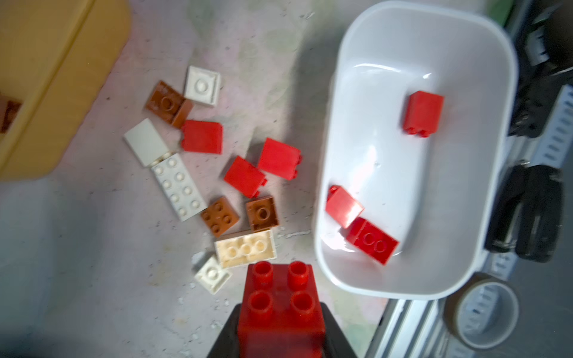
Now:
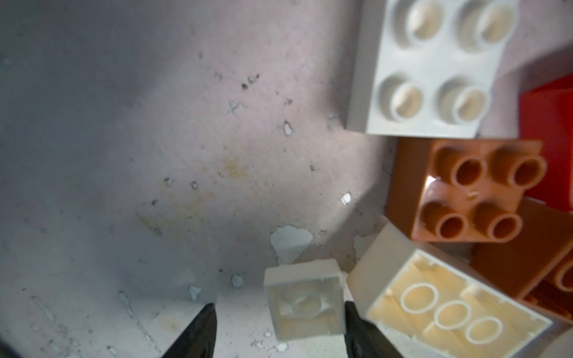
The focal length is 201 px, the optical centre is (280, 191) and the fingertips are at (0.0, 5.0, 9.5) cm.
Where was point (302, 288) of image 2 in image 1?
[207, 270]
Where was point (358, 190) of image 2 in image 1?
[205, 230]
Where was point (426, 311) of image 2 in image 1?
[238, 254]
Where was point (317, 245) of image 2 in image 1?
[206, 253]
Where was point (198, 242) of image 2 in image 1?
[171, 279]
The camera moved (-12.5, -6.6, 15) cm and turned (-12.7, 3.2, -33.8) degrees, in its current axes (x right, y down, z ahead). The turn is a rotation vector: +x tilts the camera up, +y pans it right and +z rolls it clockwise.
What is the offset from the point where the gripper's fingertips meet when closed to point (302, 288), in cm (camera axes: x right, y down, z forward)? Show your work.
Match in image 1: (207, 270)
Lens distortion: small
With the camera's turn undone = (207, 270) rotated by (12.7, -3.2, 33.8) degrees = (178, 170)
Disparity in x = 178 - 302 = -124 px
Pixels from centre = 178 - 280 = -102 px
Depth = (focal length * move right - pixels from centre * move ahead) / disparity = (201 * (-12.5) - (-102) * 15) / (-124) = (-2512.5 - (-1530)) / (-124) = -982.5 / (-124) = 7.9 cm
Right of the camera ≈ 0.9 cm
Down from the camera ≈ 3.6 cm
From the fingertips = (right, down, depth) - fingertips = (0.9, 3.6, 7.9) - (0.0, 5.0, 9.5) = (0.9, -1.4, -1.6) cm
Would the fingertips close on that exact spot? no
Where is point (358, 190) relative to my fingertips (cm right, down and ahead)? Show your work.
Match in image 1: (205, 230)
Lens distortion: small
With the camera's turn undone = (205, 230) rotated by (12.7, -3.2, 33.8) degrees = (196, 135)
Disparity in x = 196 - 358 = -162 px
Pixels from centre = 196 - 280 = -84 px
Depth = (focal length * move right - pixels from centre * move ahead) / disparity = (201 * (-12.5) - (-84) * 15) / (-162) = (-2512.5 - (-1260)) / (-162) = -1252.5 / (-162) = 7.7 cm
Right of the camera = (x - centre x) * depth / focal length = (358 - 280) * 7.7 / 201 = 3.0 cm
Down from the camera = (y - centre y) * depth / focal length = (190 - 191) * 7.7 / 201 = 0.0 cm
From the fingertips = (right, down, depth) - fingertips = (3.0, 0.0, 7.7) - (0.0, 5.0, 9.5) = (3.0, -5.0, -1.8) cm
Would the fingertips close on that exact spot? no
